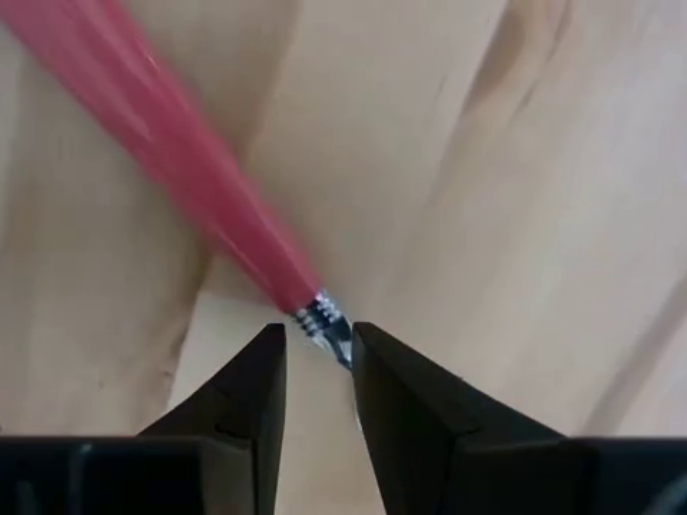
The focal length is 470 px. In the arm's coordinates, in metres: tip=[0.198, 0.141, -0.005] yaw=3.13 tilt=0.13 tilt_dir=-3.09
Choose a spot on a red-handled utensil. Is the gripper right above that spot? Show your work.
Red-handled utensil: pixel (162, 159)
Where the gripper would land: (320, 329)
Gap right in the image ≈ -0.034 m
Gap up in the image ≈ 0.042 m
Image right, in the arm's axes = (cos(yaw), sin(yaw)) = (cos(3.13), sin(3.13)) = (-1.000, 0.012)
Image up, in the arm's axes = (-sin(yaw), cos(yaw)) = (-0.012, -1.000)
Move = gap right × image right + gap up × image up = -0.034 × (-1.000, 0.012) + 0.042 × (-0.012, -1.000) = (0.033, -0.042) m
New position = tip + move = (0.198, 0.141) + (0.033, -0.042) = (0.231, 0.099) m
Length of the move = √(0.033² + (-0.042)²) = 0.053 m
Lined up (within 0.02 m)? 0.053 ≥ 0.02, so no
